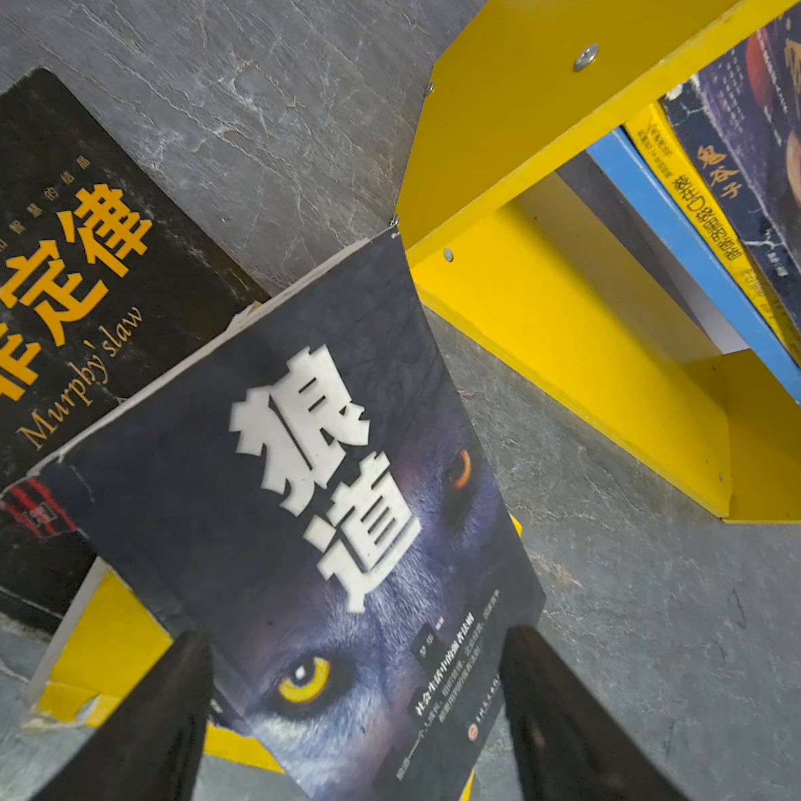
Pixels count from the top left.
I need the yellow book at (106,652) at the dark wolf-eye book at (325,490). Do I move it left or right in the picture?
right
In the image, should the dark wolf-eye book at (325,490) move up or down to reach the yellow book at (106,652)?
down
